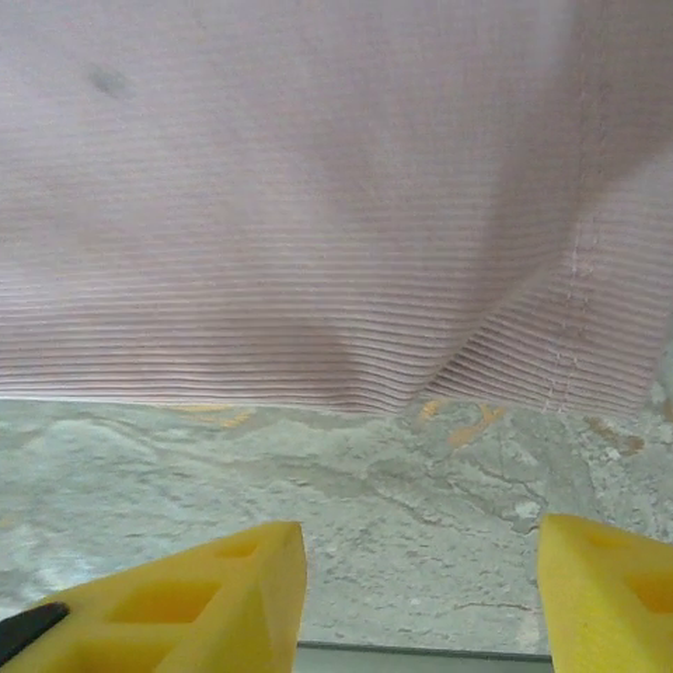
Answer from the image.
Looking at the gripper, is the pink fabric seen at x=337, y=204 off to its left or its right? left
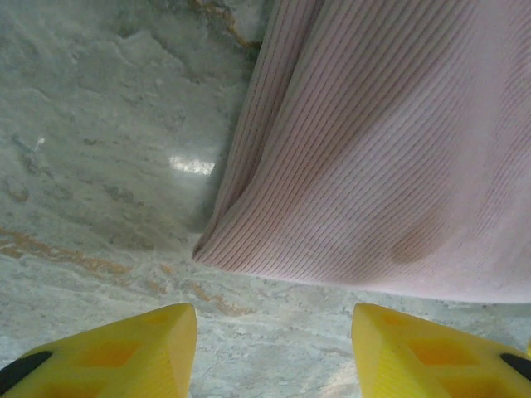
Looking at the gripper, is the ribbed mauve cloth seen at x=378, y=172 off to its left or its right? right
